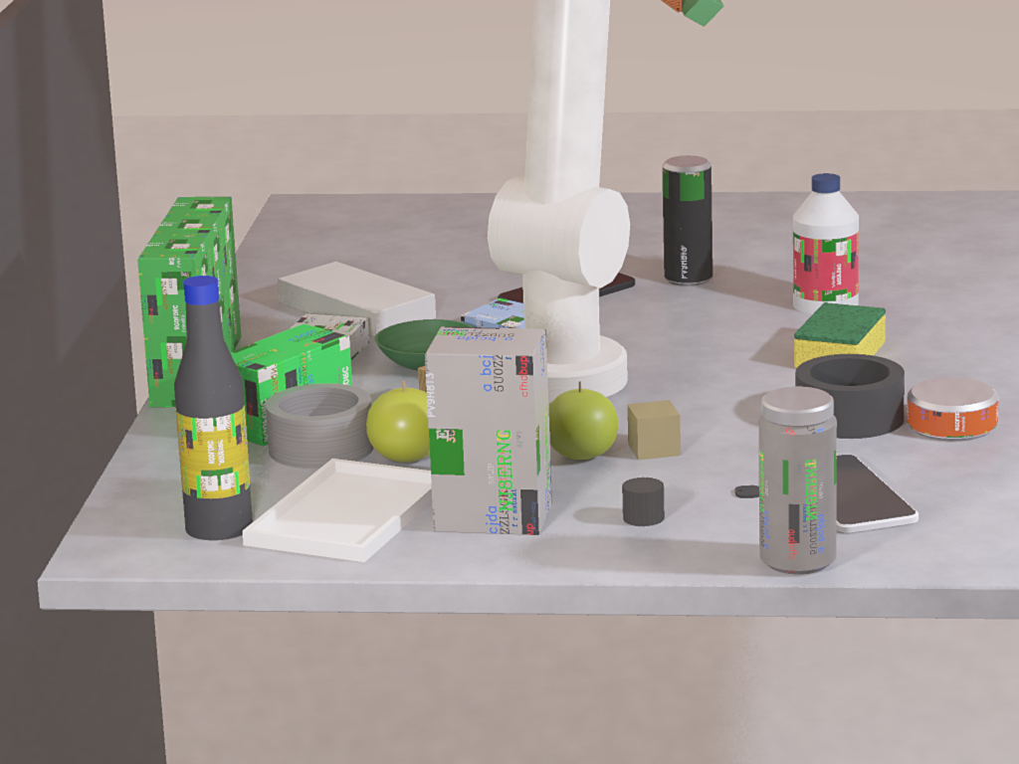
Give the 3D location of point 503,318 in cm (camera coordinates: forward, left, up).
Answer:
(312.2, 0.7, 6.5)

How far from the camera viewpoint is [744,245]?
11.195ft

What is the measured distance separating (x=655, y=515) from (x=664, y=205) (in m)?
0.676

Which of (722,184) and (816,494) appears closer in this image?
(816,494)

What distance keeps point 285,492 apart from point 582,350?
36.3 centimetres

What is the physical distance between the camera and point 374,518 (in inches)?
106.20

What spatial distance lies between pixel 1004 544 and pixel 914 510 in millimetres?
93

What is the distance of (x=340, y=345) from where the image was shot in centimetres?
293.5

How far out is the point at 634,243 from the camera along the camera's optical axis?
3.434m

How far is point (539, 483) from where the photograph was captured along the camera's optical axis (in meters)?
2.652

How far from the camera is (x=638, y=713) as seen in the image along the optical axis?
4385 mm

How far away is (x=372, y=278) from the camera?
3.260 metres

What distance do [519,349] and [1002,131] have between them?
15.583 ft

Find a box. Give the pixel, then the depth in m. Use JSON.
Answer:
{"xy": [162, 274], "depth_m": 2.941}

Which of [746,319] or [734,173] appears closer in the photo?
[746,319]

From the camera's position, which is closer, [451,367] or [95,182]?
[451,367]

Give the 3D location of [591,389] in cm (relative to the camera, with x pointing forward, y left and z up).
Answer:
(295.0, -8.0, -0.7)

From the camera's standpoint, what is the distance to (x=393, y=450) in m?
2.800
